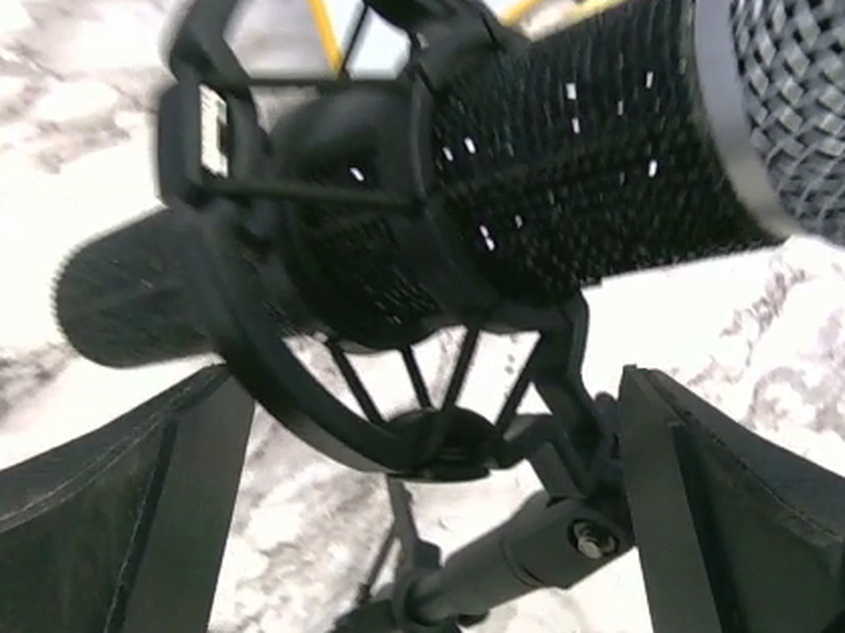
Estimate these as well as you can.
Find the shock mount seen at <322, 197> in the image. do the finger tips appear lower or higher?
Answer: The finger tips are lower in the image.
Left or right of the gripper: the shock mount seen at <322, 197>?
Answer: In the photo, the shock mount seen at <322, 197> is found to the left of the gripper.
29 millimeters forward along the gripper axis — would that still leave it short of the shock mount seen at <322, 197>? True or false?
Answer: False.
